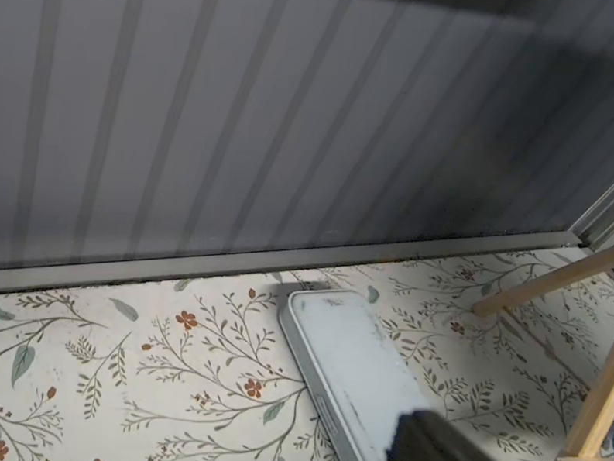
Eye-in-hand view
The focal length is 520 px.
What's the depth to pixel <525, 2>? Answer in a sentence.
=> The distance between the lens and pixel <525, 2> is 521 mm.
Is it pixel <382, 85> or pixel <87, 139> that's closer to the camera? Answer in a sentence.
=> Of pixel <382, 85> and pixel <87, 139>, the lower depth value goes to pixel <87, 139>.
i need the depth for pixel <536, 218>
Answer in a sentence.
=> From the viewpoint of this photo, pixel <536, 218> is 859 mm away.
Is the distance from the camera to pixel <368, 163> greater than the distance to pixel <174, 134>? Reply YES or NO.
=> YES.
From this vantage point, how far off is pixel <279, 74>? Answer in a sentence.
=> Measured from the camera, pixel <279, 74> is 438 mm away.
